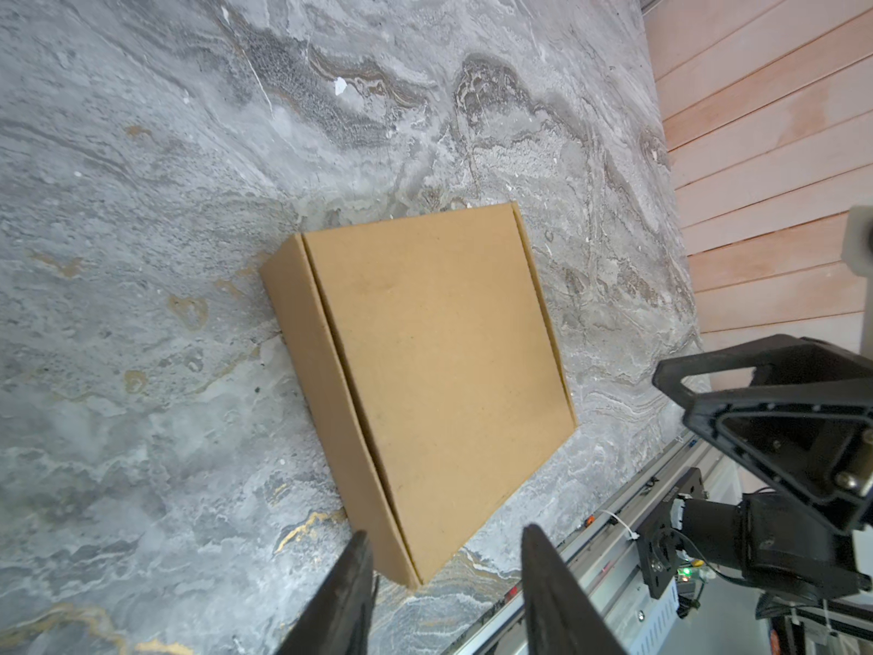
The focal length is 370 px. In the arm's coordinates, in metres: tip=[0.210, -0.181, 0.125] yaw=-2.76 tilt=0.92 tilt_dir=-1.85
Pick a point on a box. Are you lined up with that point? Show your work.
Box: pixel (408, 303)
Where the gripper would land if lowered straight down: (295, 491)
Gap right in the picture ≈ 0.029 m
Gap up in the picture ≈ 0.082 m
Picture right, in the arm's axes = (cos(yaw), sin(yaw)) = (cos(-2.76), sin(-2.76)) = (-0.928, -0.372)
Picture up, in the arm's axes = (-sin(yaw), cos(yaw)) = (0.372, -0.928)
Move = gap right × picture right + gap up × picture up = 0.029 × (-0.928, -0.372) + 0.082 × (0.372, -0.928) = (0.004, -0.087) m
Goal = tip + move = (0.210, -0.181) + (0.004, -0.087) = (0.214, -0.268) m
Length of the move = √(0.004² + (-0.087)²) = 0.087 m
Lined up (within 0.02 m)? 0.087 ≥ 0.02, so no
